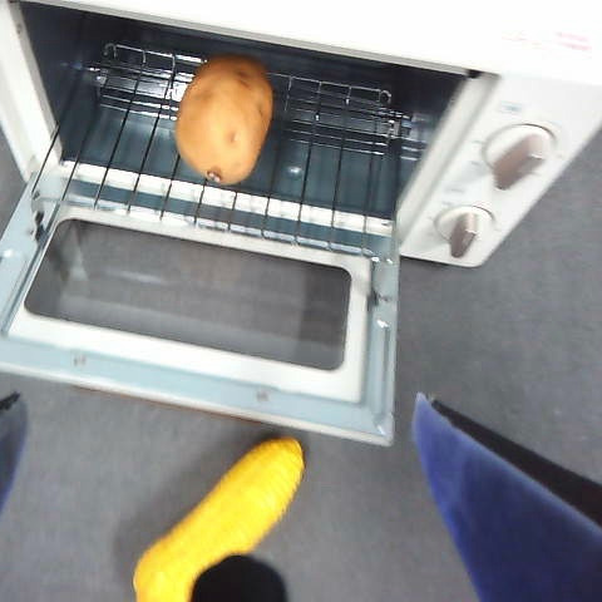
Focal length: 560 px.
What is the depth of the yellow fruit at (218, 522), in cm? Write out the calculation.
Actual size ≈ 3.9 cm
Opposite edges: (199, 503), (247, 552)
Size in pixels = sqrt((247 - 199)^2 + (552 - 503)^2) = 69 px
Distance from the camera = focal length * actual size / size in pixels = 560 * 3.9 / 69 = 31.7 cm
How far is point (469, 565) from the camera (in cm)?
6.8
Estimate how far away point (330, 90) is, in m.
0.492
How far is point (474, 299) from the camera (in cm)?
45.9
